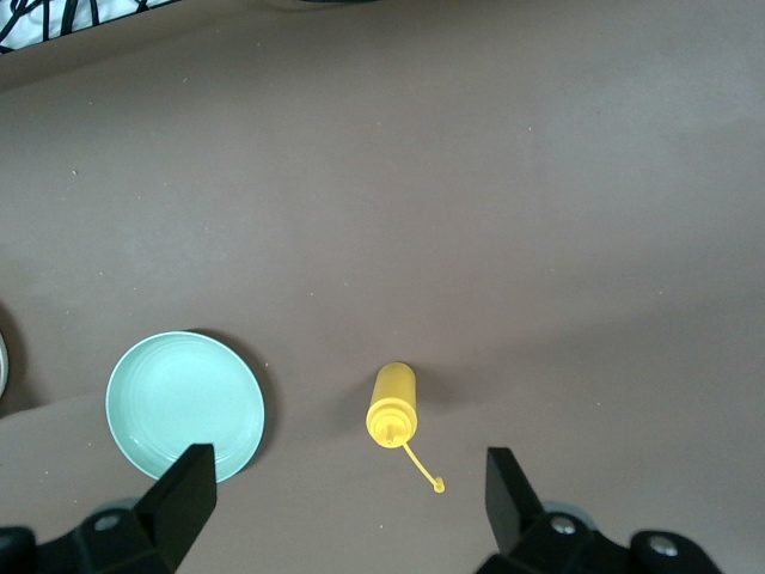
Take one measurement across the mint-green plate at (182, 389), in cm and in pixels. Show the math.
True size ~ 19.6 cm
Edges: (106, 401), (263, 410)
Apparent size = sqrt((263 - 106)**2 + (410 - 401)**2) = 157 px
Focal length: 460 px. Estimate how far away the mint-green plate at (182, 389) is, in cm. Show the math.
Distance from the camera = focal length * true size / apparent size = 460 * 19.6 / 157 = 57.4 cm
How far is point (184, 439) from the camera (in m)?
0.584
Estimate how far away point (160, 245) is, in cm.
56.5
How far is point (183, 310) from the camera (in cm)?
57.3
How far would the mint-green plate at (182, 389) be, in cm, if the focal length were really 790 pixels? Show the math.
Distance from the camera = focal length * true size / apparent size = 790 * 19.6 / 157 = 98.6 cm
